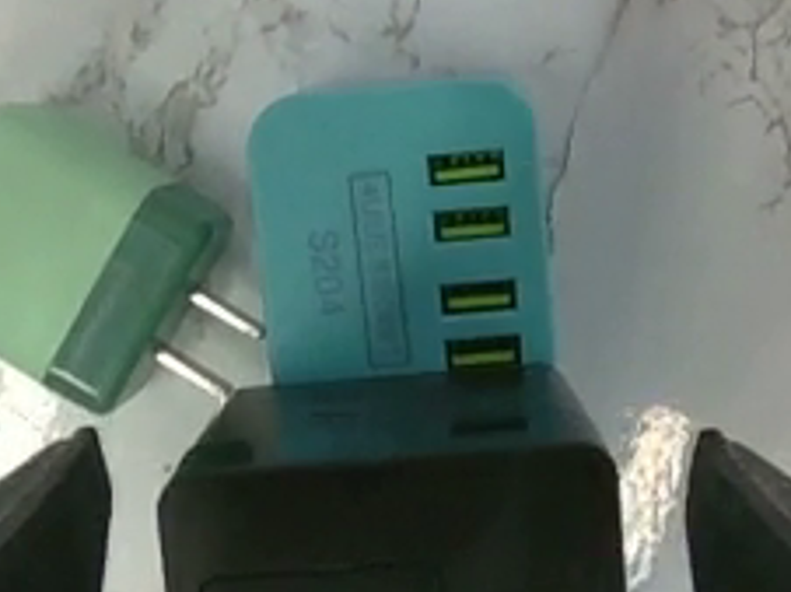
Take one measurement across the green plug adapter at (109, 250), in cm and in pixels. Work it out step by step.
Real size ≈ 4.2 cm
Edges: (34, 374), (160, 168)
Size in the image = √((160 - 34)² + (374 - 168)²) = 241 px
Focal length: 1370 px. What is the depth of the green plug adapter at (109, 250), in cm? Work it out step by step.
Distance = focal length · real size / size in the image = 1370 · 4.2 / 241 = 23.9 cm
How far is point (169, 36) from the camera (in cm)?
25.7
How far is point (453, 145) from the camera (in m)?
0.227
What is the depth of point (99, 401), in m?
0.241
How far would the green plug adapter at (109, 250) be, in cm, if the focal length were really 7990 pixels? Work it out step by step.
Distance = focal length · real size / size in the image = 7990 · 4.2 / 241 = 139.2 cm
